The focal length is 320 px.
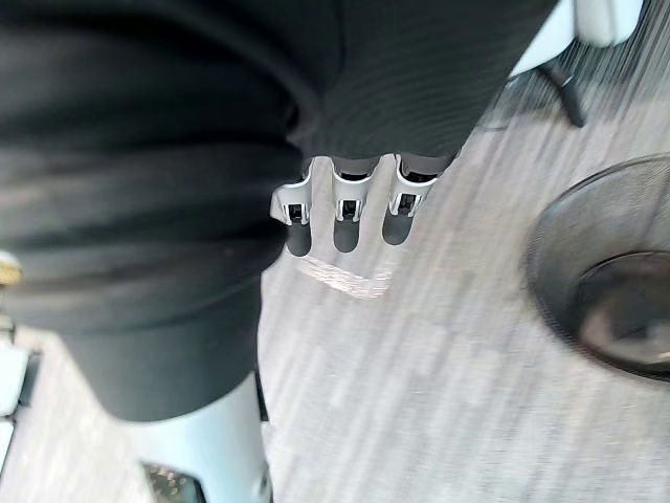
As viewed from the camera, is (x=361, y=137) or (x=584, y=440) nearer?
(x=361, y=137)

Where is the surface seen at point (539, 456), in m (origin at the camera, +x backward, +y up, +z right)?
(-0.465, -0.286, 0.317)

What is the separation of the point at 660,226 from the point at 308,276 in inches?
27.13

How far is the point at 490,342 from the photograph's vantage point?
54.4 centimetres

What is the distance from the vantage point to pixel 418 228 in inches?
27.03

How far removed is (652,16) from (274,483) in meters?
1.207

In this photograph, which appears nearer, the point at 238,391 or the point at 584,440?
the point at 238,391

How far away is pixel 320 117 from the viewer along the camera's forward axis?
62 mm

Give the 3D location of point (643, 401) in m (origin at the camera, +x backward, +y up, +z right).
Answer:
(-0.407, -0.182, 0.418)

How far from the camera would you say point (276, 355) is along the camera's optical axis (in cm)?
89.0

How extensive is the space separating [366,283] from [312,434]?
38.1 cm

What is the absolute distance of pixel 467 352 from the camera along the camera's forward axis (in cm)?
56.4

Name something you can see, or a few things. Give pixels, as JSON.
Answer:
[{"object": "small black mesh bin", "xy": [607, 272]}]

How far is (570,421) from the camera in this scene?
452 millimetres

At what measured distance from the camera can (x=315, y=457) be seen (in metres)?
0.729

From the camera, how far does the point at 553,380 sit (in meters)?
0.475

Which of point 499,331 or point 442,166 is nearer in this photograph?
point 442,166

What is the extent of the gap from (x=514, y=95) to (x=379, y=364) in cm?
60.3
